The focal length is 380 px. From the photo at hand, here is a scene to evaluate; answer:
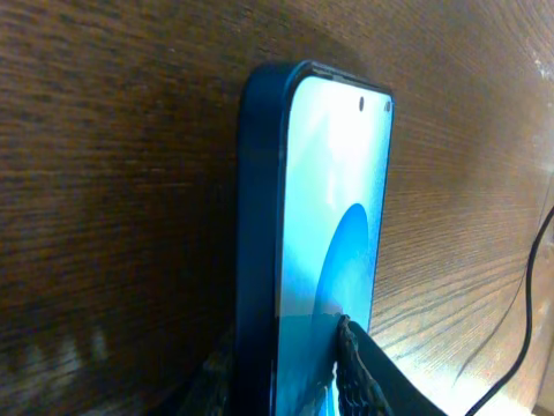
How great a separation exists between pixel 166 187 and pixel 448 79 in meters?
0.129

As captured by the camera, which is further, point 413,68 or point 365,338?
point 413,68

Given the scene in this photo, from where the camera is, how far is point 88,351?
0.236 feet

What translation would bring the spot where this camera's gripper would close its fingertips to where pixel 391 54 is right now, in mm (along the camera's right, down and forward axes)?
(33, -83, 24)

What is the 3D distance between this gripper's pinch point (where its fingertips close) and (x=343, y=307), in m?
0.016

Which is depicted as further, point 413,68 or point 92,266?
point 413,68

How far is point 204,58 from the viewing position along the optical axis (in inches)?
2.97

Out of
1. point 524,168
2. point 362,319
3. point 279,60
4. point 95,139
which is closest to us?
point 95,139

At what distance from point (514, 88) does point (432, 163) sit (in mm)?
105

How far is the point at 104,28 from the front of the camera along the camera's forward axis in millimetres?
62

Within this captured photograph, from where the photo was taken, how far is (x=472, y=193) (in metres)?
0.199

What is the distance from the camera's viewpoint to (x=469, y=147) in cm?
18.1

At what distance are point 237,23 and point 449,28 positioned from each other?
10.4 centimetres

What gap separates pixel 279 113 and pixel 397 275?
0.372 feet

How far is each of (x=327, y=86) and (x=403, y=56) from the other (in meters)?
0.064

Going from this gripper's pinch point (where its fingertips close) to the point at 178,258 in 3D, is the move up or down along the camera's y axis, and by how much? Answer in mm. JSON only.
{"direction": "up", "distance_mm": 23}

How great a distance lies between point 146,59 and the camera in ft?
0.222

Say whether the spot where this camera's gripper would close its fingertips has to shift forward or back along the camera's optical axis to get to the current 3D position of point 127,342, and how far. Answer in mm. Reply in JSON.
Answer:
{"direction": "back", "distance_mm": 18}

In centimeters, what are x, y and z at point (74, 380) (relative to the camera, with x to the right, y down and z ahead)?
(-3.8, 3.2, 7.1)

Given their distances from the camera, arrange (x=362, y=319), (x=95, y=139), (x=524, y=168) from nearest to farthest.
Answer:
(x=95, y=139), (x=362, y=319), (x=524, y=168)

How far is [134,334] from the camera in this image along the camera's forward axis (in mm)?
78

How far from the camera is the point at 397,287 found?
15.8cm

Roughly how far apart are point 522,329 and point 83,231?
482 mm

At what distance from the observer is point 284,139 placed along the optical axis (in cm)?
6.5

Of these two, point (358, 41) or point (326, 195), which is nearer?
point (326, 195)

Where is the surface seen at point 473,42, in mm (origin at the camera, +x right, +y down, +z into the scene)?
(87, -73, 159)

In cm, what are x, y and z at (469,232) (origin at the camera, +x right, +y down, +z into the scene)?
(11.0, 1.4, 20.8)
